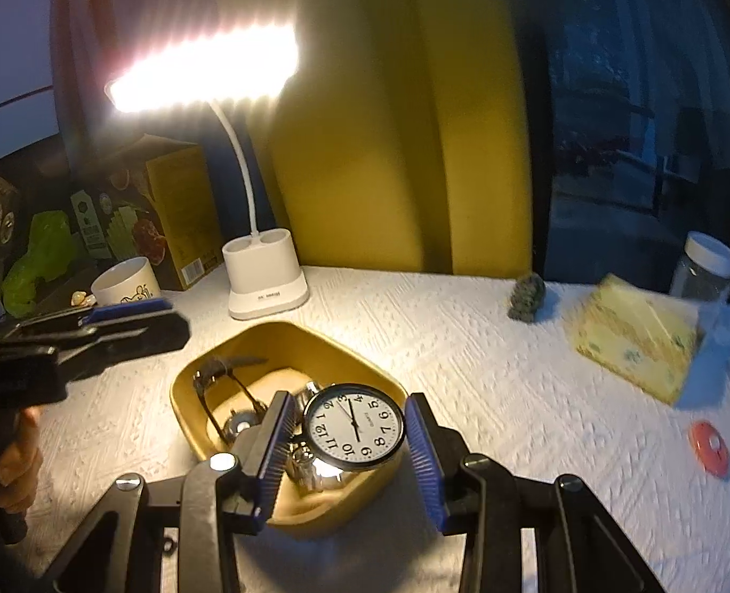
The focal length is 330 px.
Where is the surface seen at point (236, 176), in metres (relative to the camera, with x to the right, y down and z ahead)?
(-0.208, -0.200, 0.482)

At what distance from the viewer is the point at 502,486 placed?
0.065 metres

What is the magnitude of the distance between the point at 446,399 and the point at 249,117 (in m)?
0.424

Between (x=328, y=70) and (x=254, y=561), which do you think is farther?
(x=328, y=70)

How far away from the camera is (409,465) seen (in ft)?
0.639

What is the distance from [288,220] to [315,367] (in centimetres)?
30.7

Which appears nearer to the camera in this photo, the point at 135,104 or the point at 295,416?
the point at 295,416

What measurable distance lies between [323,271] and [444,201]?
0.194 meters

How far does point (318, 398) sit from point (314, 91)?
355 millimetres

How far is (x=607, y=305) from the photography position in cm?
23.3

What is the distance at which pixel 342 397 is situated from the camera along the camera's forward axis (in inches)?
4.90

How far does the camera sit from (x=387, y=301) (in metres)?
0.377

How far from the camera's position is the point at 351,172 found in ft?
1.252

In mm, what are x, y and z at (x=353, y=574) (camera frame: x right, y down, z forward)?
(-4, 153, 132)

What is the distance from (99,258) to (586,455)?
779mm

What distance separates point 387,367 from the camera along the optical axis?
0.283 m

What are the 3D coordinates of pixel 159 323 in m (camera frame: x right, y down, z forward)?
(-0.091, 0.011, 0.124)

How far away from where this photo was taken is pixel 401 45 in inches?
10.99

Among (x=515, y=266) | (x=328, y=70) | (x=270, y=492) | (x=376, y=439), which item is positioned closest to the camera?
(x=270, y=492)

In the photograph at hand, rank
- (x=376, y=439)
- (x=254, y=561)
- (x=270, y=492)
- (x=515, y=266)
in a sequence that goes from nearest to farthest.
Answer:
1. (x=270, y=492)
2. (x=376, y=439)
3. (x=254, y=561)
4. (x=515, y=266)

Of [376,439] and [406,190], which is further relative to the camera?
[406,190]

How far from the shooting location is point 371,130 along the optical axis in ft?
1.129

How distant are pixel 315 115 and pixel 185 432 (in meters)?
0.357
